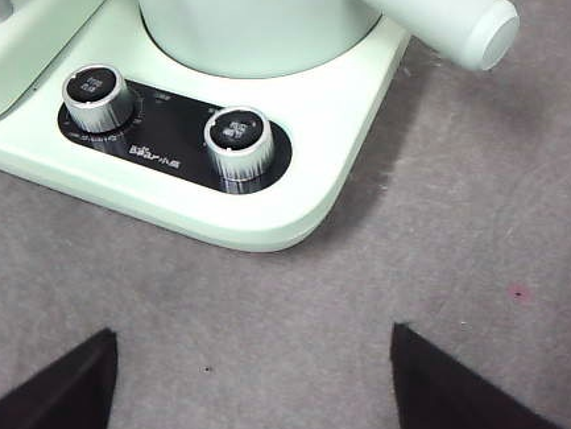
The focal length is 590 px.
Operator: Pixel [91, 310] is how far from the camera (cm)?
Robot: 32.1cm
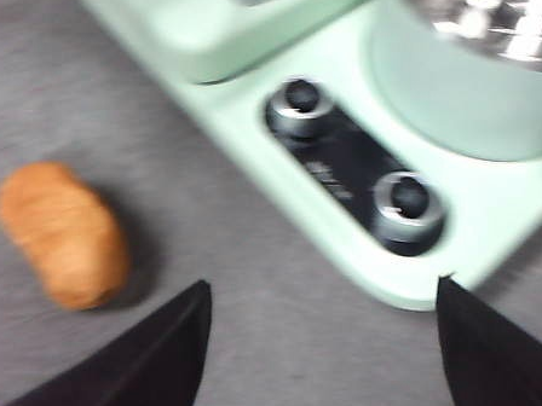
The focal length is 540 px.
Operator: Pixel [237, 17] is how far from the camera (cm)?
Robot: 32.4cm
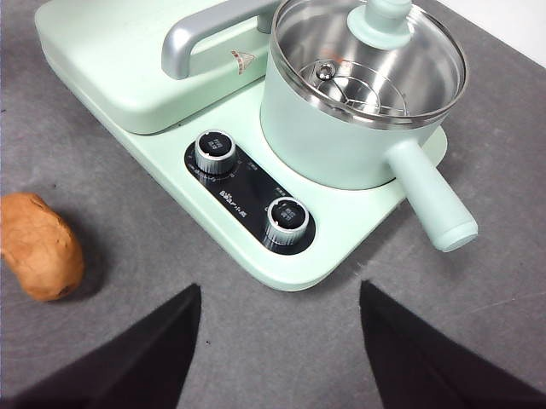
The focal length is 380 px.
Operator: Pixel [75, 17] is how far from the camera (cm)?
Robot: 34.9cm
